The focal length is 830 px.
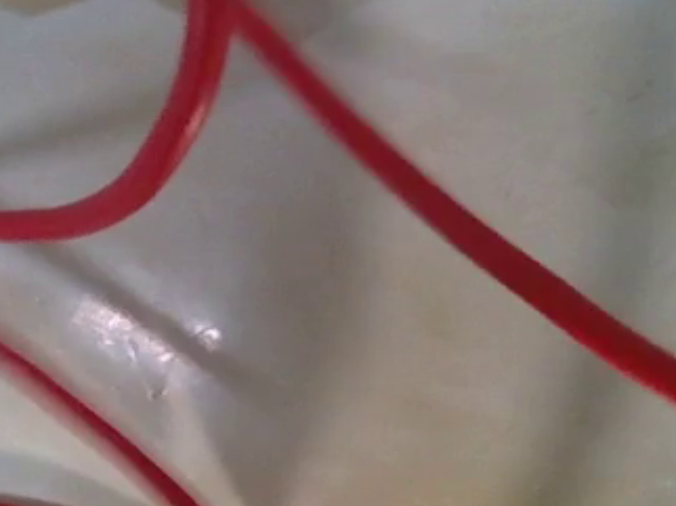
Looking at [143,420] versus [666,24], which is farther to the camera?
[143,420]

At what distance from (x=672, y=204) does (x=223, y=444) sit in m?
0.052

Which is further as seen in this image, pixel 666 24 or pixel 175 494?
pixel 175 494

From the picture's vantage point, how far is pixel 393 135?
77 millimetres

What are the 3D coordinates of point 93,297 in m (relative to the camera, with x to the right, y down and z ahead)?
(-0.027, 0.005, 0.090)

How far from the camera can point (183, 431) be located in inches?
3.65

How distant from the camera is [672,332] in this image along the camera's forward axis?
0.078 m

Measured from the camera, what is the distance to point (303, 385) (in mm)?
87

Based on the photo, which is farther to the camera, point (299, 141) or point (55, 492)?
point (55, 492)

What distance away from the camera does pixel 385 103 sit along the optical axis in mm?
76

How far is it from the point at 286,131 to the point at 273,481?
0.040 meters

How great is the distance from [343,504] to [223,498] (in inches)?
0.56

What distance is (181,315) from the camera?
88 millimetres

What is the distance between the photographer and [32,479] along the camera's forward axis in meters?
0.100

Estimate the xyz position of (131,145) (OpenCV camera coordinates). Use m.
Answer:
(-0.021, -0.011, 0.083)

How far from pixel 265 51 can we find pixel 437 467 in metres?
0.046

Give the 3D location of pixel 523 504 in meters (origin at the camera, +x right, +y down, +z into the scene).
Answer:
(0.019, 0.026, 0.086)

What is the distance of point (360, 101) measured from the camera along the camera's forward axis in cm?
7.7

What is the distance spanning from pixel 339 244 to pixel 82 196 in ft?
0.091

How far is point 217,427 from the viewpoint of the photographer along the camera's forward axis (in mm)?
92
